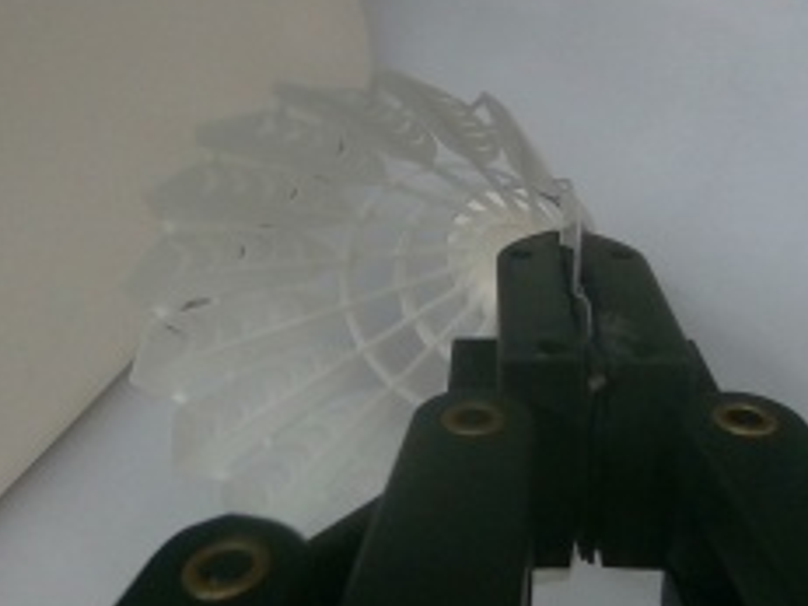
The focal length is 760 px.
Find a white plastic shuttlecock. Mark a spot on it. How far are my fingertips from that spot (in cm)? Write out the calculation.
Where the fingertips would meet: at (548, 302), depth: about 11.2 cm
White plastic shuttlecock: at (351, 204), depth: about 16.4 cm
Forward = object depth - fingertip depth = 16.4 - 11.2 = 5.2 cm
Right of the fingertips: about -3.8 cm
Down from the fingertips: about -1.8 cm
Distance = sqrt(forward^2 + right^2 + down^2) = sqrt(5.2^2 + (-3.8)^2 + (-1.8)^2) = 6.7 cm
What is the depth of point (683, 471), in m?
0.072
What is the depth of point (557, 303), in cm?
9.2
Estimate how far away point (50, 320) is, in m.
0.156
